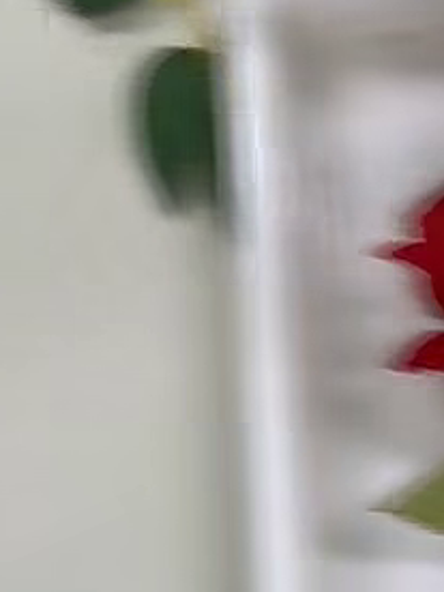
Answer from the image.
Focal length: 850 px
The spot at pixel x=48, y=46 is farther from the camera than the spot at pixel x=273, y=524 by 91 mm.
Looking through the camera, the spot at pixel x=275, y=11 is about 241 mm away.
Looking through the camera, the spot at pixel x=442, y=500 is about 228 mm away.
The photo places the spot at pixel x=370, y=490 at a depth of 256 mm.
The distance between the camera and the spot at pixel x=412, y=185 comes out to 261 mm.
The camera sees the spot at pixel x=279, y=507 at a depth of 225 mm.
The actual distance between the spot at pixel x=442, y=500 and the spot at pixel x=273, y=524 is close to 47 mm.
